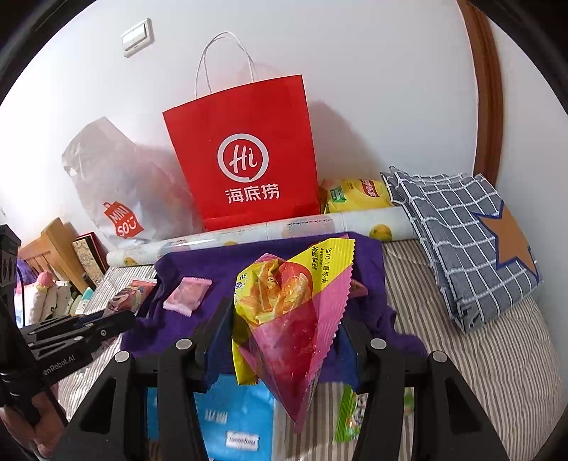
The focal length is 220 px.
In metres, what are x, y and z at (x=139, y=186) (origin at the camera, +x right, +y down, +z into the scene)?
(-0.255, -0.109, 0.327)

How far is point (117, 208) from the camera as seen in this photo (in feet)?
1.122

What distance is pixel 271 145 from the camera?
30.4 cm

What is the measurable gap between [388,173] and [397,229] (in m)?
0.161

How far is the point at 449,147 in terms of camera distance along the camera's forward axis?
370 mm

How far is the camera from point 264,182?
34.6cm

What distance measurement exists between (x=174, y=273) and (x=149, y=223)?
4.50 inches

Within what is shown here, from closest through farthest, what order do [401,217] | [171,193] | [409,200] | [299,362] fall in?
[299,362] < [409,200] < [401,217] < [171,193]

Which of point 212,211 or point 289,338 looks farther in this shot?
point 212,211

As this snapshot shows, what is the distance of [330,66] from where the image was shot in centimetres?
30.7

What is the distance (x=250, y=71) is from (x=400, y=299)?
473 mm

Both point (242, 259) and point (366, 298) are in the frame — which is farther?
point (242, 259)

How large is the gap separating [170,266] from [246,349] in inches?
12.11

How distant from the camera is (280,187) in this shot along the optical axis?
0.349 metres

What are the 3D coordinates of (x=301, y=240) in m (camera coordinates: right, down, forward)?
(0.033, -0.009, 0.334)

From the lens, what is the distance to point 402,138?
0.382m

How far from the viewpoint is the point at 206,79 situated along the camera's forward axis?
1.080 ft

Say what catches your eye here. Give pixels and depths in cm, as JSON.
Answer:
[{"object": "red bag", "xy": [245, 155], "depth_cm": 31.8}, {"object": "wall", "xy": [373, 106], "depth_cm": 34.9}, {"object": "pink-yellow packet", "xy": [284, 312], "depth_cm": 9.5}]
